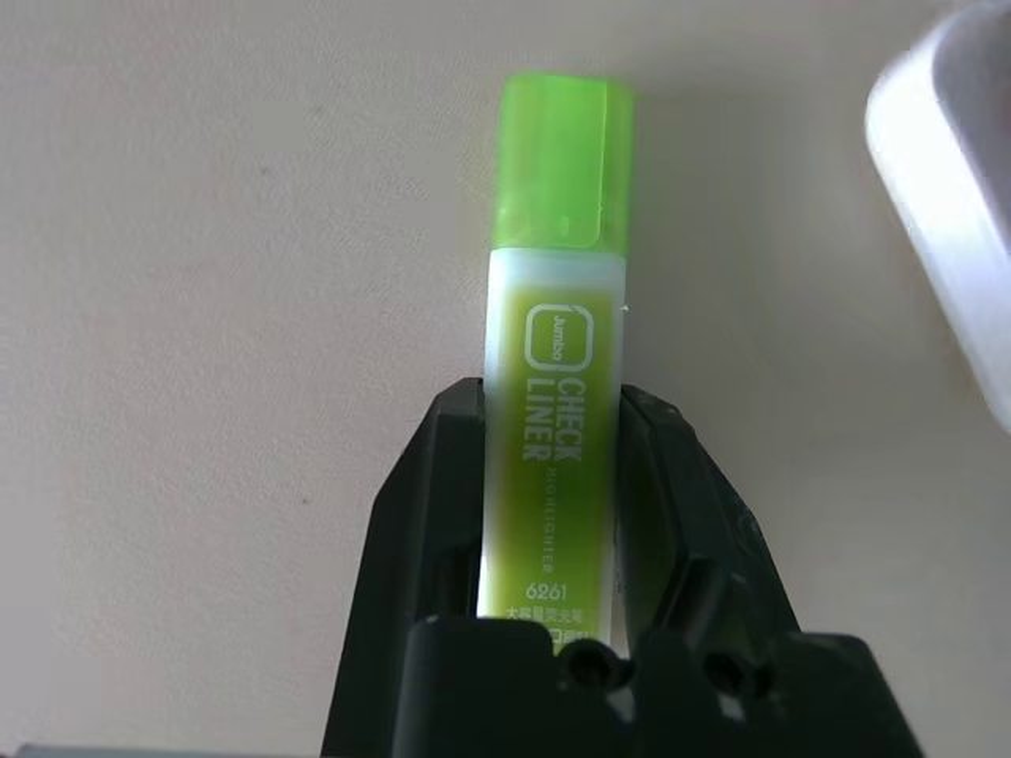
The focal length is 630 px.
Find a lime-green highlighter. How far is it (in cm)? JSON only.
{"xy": [556, 275], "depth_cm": 10.5}
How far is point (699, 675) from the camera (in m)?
0.060
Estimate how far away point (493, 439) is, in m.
0.105
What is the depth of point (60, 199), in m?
0.120
